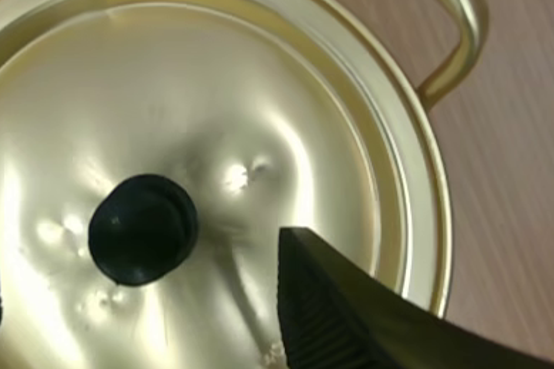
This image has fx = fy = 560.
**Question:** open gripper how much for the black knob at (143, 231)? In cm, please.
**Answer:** 3.0 centimetres

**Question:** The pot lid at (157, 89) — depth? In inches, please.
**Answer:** 6.7 inches

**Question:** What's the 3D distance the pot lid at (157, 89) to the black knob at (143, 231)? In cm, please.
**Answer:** 4.8 centimetres

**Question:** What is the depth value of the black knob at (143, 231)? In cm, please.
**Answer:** 13.9 centimetres

